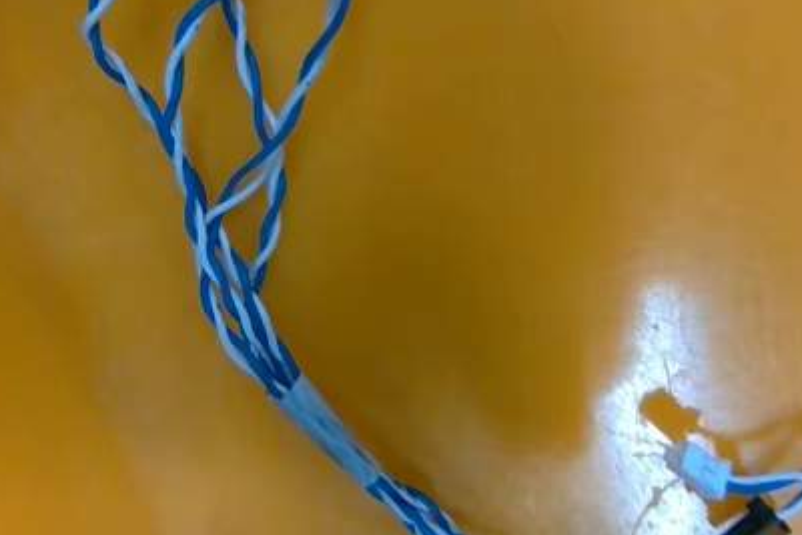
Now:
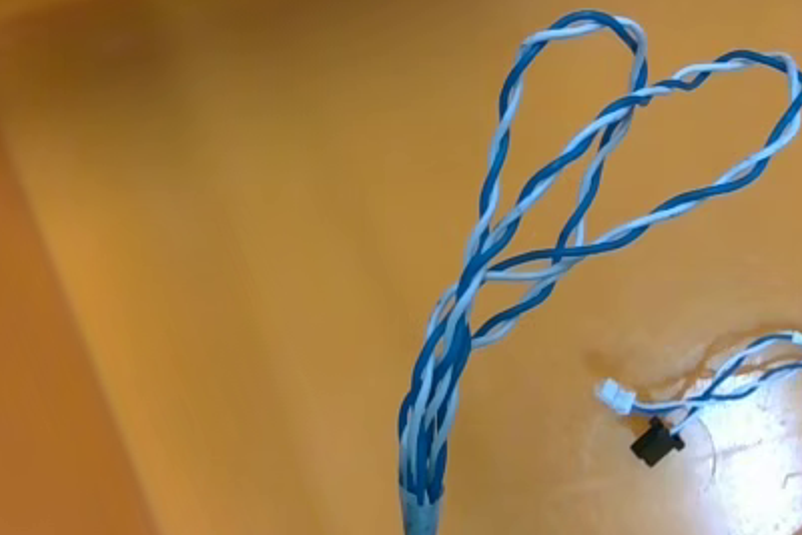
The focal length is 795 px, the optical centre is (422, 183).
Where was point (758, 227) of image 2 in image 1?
out of view
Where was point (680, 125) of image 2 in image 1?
out of view
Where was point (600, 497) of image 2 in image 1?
out of view
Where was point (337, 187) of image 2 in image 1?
[234, 120]
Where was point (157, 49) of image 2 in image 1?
out of view
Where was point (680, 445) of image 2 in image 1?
[786, 534]
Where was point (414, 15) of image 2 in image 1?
out of view
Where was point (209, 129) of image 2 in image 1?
out of view
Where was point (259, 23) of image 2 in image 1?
out of view
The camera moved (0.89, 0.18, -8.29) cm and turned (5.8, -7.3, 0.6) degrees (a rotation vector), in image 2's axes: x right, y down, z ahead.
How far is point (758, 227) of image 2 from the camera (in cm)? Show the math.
Same point in image 1: out of view, so can't triangulate
Depth: about 18.4 cm
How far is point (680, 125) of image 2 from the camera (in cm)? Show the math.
Same point in image 1: out of view, so can't triangulate
Depth: about 18.2 cm
